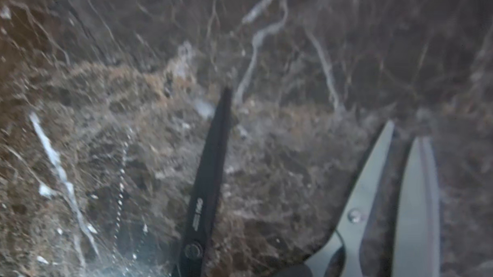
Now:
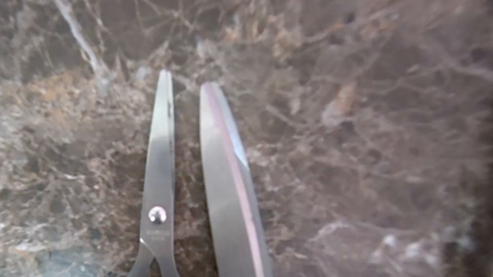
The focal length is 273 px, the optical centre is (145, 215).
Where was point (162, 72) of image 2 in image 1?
[388, 122]
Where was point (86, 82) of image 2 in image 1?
[326, 115]
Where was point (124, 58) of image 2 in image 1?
[359, 106]
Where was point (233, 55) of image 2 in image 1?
[444, 122]
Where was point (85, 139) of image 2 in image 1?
[312, 151]
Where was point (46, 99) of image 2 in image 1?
[292, 120]
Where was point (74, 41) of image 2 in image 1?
[326, 88]
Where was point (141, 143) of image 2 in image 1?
[354, 165]
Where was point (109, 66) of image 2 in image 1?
[346, 109]
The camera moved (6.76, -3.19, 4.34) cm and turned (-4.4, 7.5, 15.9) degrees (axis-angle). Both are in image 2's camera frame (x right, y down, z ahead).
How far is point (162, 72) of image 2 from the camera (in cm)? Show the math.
In image 1: (388, 122)
Lens distortion: small, but non-square pixels can throw off triangulation
Estimated depth: about 8.1 cm
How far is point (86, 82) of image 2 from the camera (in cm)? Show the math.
In image 1: (326, 115)
Lens distortion: small, but non-square pixels can throw off triangulation
Estimated depth: about 8.3 cm
